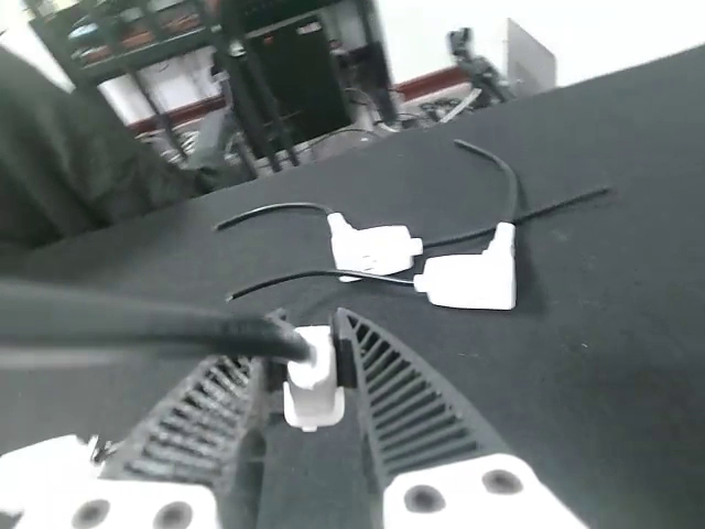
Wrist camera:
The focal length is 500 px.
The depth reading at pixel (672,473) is 9 in.
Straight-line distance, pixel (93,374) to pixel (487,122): 14 in.
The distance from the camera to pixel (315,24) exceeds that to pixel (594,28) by 19 in.
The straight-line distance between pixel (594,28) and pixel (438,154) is 27 in.
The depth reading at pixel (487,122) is 16 in.
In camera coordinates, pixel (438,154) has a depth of 16 in.
